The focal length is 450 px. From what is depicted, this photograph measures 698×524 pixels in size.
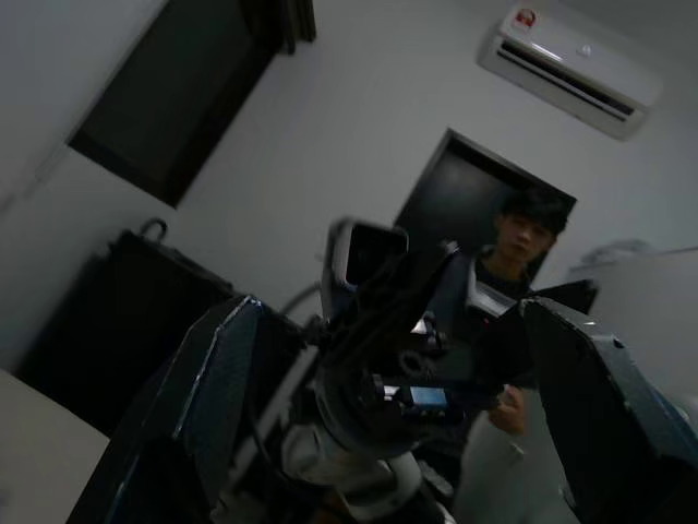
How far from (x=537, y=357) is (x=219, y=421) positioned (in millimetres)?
71

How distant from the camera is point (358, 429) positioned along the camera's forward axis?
0.21 metres

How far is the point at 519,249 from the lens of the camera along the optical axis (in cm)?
102.7

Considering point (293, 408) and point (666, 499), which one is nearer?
point (666, 499)

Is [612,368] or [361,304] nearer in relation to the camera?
[612,368]

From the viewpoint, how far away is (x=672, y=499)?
0.212 feet

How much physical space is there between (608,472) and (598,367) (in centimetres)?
1.7

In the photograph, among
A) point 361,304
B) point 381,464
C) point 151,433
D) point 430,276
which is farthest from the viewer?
point 381,464

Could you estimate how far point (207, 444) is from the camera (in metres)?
0.07

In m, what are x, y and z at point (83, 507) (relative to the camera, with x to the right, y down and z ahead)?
(-0.035, 0.033, 0.058)

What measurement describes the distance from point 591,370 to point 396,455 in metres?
0.16

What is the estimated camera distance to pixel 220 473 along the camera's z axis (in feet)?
0.26

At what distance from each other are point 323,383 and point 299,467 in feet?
0.30

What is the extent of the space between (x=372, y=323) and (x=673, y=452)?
4.78 inches

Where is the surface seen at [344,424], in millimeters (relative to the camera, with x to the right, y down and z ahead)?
(-3, 81, 216)

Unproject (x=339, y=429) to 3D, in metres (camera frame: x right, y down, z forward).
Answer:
(-0.006, 0.086, 0.223)

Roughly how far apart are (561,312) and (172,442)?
80mm

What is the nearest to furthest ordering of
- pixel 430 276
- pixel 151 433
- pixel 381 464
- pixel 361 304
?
1. pixel 151 433
2. pixel 430 276
3. pixel 361 304
4. pixel 381 464

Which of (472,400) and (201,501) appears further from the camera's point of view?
(472,400)

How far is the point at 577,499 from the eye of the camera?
78mm

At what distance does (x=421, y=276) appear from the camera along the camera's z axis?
6.35 inches

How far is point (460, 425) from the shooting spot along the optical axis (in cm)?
18.9

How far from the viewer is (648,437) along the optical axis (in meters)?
0.07
